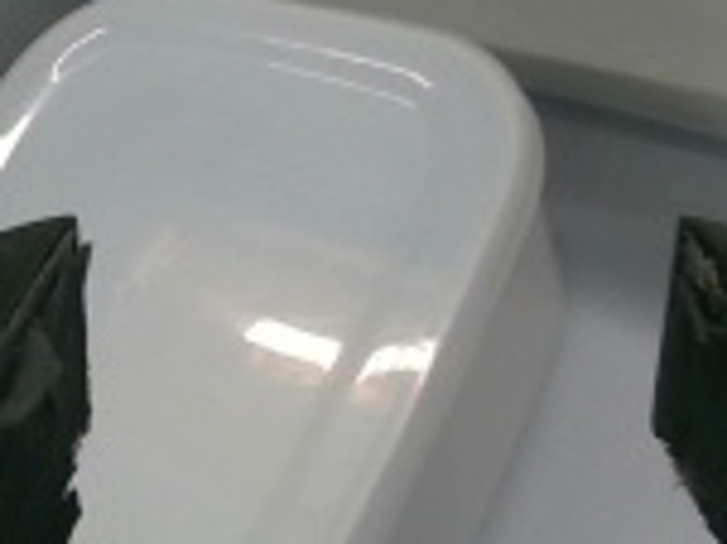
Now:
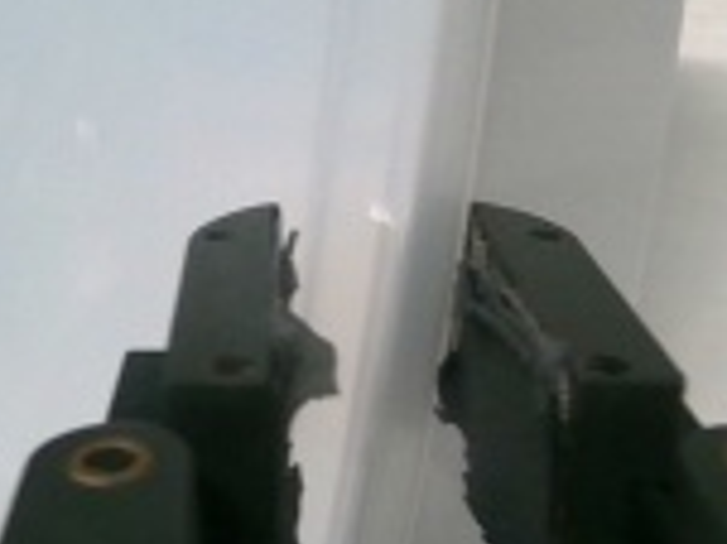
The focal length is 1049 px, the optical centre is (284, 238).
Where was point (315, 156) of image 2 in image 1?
moved
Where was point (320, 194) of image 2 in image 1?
moved
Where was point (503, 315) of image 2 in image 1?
on the gripper
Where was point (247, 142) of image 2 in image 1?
moved
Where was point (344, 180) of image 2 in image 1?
moved
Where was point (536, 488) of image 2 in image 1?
on the gripper
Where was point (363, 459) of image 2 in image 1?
moved
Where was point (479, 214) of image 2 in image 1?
on the gripper
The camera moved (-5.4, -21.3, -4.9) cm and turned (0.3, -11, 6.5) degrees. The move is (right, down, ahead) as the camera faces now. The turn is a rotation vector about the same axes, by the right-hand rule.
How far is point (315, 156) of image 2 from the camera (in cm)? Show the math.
Same point in image 1: it moved, so can't triangulate
Depth by eye ≈ 11.0 cm
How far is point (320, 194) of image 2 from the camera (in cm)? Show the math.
Same point in image 1: it moved, so can't triangulate
Depth by eye ≈ 10.6 cm
